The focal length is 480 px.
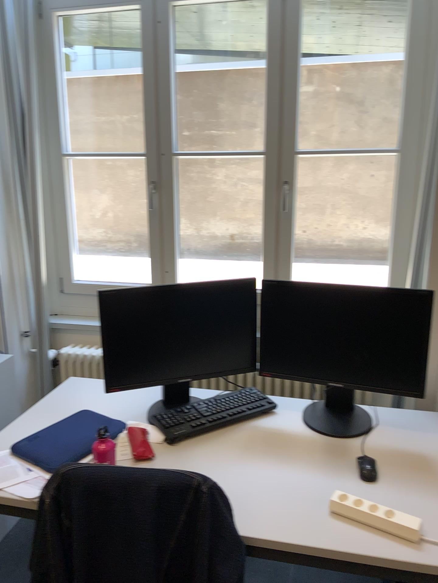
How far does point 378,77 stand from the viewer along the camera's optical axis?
12.9 ft

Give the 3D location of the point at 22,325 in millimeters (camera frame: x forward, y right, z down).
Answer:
(2518, -1014, 211)

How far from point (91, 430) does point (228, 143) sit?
318 centimetres

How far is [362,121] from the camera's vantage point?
4.02 metres

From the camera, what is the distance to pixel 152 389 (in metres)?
2.09

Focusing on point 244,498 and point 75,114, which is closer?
point 244,498

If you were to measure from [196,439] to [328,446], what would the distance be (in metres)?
0.44

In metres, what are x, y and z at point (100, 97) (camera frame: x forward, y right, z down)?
(4.47, -1.08, -1.73)

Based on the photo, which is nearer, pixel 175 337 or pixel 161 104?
pixel 175 337

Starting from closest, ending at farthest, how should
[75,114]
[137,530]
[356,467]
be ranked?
[137,530] < [356,467] < [75,114]

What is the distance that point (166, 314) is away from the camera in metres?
1.68

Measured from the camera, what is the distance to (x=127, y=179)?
16.0ft

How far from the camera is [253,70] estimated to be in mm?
4047

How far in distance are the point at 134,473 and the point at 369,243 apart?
3.58m

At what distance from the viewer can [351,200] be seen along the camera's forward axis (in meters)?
4.19

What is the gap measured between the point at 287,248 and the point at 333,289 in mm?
900

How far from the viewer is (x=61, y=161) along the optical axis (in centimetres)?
266

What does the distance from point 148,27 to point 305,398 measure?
1960 mm

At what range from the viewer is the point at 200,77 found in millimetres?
4234

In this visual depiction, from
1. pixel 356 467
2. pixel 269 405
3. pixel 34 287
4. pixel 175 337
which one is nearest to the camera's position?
pixel 356 467

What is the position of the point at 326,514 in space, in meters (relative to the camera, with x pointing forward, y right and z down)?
(1.29, 0.29, 0.61)

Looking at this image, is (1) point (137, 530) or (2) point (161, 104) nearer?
(1) point (137, 530)

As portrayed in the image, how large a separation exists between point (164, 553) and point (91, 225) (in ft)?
13.3
